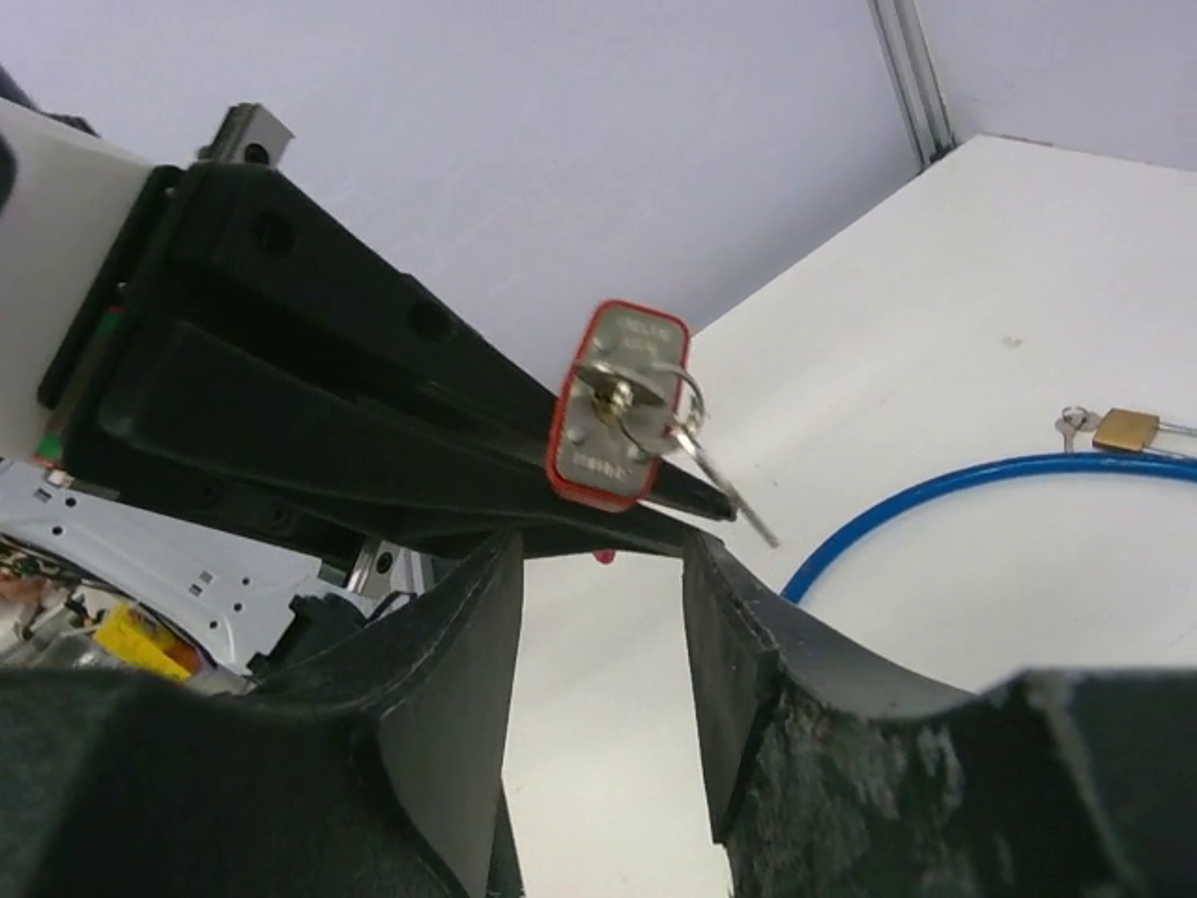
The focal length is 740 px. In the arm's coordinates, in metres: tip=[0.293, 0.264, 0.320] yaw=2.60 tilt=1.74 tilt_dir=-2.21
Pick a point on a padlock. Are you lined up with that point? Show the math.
Padlock: at (625, 356)
Where the gripper would land if it went straight down: below the image
Error right in the image ≈ 0.026 m
Error up in the image ≈ 0.002 m
Image right, in the arm's axes = (cos(yaw), sin(yaw)) = (cos(2.60), sin(2.60)) = (-0.857, 0.516)
Image up, in the arm's axes = (-sin(yaw), cos(yaw)) = (-0.516, -0.857)
Move = error right * image right + error up * image up = 0.026 * (-0.857, 0.516) + 0.002 * (-0.516, -0.857) = (-0.023, 0.012) m
Target = tip + move = (0.293, 0.264) + (-0.023, 0.012) = (0.270, 0.276) m
Length of the move = sqrt((-0.023)^2 + 0.012^2) = 0.026 m
Lined up (within 0.02 m)? 0.026 >= 0.02, so no
